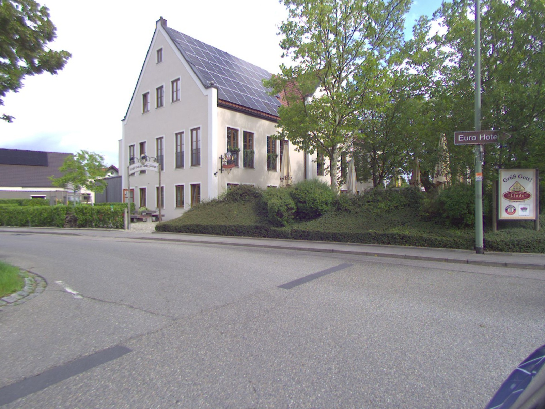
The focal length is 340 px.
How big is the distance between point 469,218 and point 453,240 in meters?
0.87

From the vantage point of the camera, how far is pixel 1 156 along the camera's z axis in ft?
135

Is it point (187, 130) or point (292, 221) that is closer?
point (292, 221)

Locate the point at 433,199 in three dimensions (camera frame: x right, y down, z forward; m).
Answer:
(5.00, -0.15, 10.81)

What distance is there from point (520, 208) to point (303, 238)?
6.31 metres

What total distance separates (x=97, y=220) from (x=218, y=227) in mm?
8037

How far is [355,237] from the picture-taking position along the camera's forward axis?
11.1 meters

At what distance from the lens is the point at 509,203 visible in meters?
9.82

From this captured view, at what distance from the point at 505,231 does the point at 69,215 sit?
784 inches

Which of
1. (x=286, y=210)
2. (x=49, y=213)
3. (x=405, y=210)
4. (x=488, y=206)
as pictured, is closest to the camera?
(x=488, y=206)

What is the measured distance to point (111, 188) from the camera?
3204cm

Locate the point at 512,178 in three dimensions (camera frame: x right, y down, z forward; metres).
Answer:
(6.69, -0.69, 9.82)

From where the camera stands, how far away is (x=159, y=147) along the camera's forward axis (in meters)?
24.6

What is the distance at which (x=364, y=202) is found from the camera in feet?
40.2

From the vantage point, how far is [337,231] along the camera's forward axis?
11.4 m

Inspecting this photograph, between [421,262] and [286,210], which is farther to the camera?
[286,210]

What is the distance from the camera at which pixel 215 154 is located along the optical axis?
66.6ft

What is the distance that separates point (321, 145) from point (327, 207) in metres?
6.53

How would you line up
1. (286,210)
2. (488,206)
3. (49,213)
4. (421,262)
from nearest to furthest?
1. (421,262)
2. (488,206)
3. (286,210)
4. (49,213)

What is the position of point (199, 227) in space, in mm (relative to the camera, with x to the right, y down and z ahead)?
(-3079, 912, 14000)

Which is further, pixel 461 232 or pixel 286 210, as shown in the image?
pixel 286 210

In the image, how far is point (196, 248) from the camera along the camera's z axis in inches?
408

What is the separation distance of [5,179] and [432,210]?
149 feet
